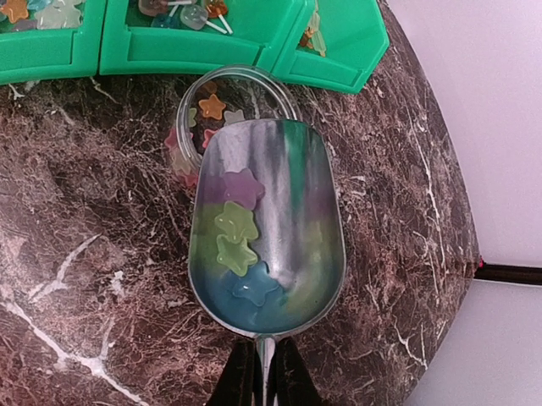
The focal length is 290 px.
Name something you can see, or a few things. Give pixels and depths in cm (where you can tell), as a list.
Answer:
- clear cup [196,114]
- metal scoop [279,254]: 10.1 cm

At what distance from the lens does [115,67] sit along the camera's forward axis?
13.7cm

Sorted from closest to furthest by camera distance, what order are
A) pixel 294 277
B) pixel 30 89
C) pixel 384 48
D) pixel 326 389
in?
pixel 294 277
pixel 30 89
pixel 384 48
pixel 326 389

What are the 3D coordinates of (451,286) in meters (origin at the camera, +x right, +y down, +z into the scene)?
(0.344, 0.151, 0.438)

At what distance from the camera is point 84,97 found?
0.568 feet

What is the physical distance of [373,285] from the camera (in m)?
0.32

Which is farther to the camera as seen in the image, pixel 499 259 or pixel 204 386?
pixel 499 259

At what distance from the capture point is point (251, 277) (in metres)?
0.10

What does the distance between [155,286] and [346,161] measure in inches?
8.79

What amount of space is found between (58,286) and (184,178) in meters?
0.12

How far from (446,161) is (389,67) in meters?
0.20

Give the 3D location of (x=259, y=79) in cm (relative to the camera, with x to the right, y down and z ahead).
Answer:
(-0.2, -8.1, 17.9)

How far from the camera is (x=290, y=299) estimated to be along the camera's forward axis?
0.10 m

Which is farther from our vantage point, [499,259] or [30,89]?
[499,259]

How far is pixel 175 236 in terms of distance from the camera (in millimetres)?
207

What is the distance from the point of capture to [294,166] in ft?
0.38

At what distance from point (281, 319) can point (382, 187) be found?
28.0 cm

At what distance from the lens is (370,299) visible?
0.31 meters
